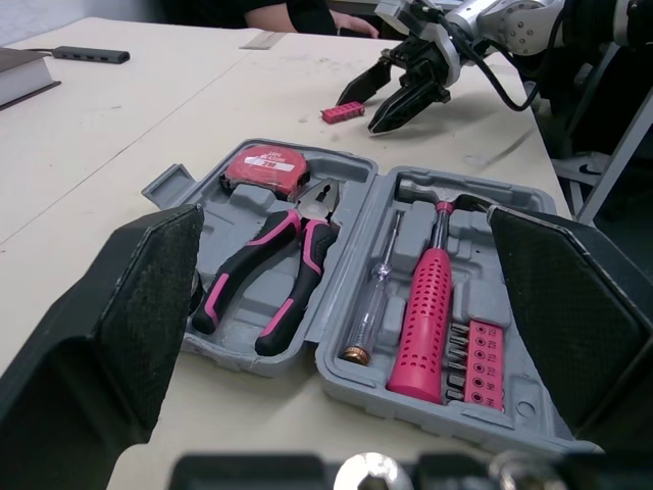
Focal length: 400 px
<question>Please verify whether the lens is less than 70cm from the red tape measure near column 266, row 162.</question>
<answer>Yep.</answer>
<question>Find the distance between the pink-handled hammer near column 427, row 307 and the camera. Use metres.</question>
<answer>Close to 0.208m.</answer>
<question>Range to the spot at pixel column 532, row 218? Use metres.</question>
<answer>About 0.081m.</answer>
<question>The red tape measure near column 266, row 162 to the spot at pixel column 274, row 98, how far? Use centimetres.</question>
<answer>Around 20.1cm.</answer>
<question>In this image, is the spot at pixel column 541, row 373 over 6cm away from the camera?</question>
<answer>Yep.</answer>
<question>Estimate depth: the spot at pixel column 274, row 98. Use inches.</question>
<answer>It's roughly 18.8in from the lens.</answer>
